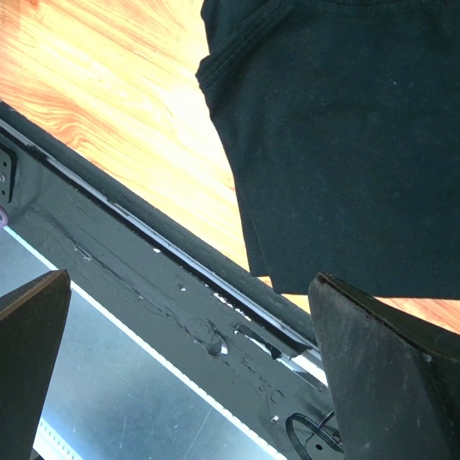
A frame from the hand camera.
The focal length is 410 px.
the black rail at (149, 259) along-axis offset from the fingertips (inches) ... 6
